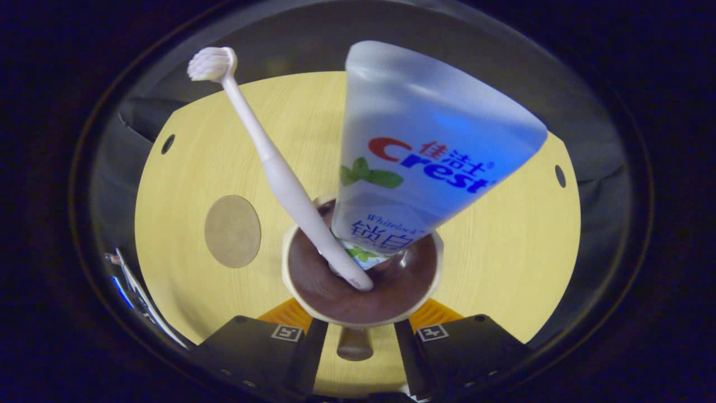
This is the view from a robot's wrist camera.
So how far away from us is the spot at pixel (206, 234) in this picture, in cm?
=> 22.1
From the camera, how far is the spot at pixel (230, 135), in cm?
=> 25.1
